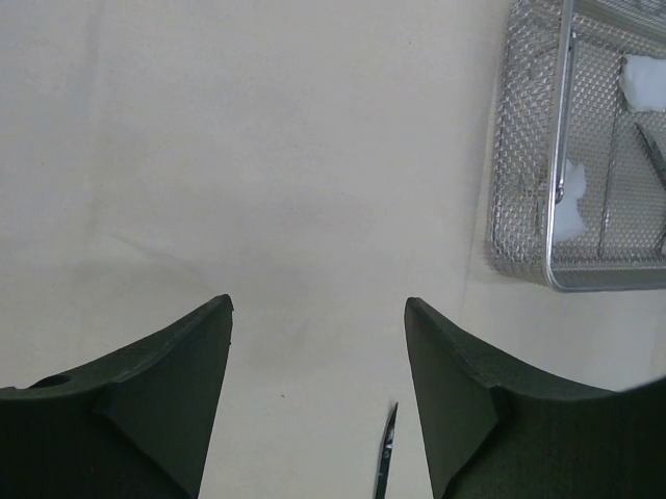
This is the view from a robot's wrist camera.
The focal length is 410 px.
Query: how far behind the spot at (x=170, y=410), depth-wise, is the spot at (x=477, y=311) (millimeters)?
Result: 269mm
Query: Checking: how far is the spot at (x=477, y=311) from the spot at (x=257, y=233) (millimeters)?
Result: 209mm
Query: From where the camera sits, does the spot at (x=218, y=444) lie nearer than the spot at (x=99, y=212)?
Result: no
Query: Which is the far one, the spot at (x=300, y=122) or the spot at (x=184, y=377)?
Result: the spot at (x=300, y=122)
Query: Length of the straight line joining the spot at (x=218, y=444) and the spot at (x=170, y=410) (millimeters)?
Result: 215mm
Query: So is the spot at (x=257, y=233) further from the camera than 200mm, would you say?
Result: yes
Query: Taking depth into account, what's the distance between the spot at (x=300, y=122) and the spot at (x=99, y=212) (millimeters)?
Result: 138mm
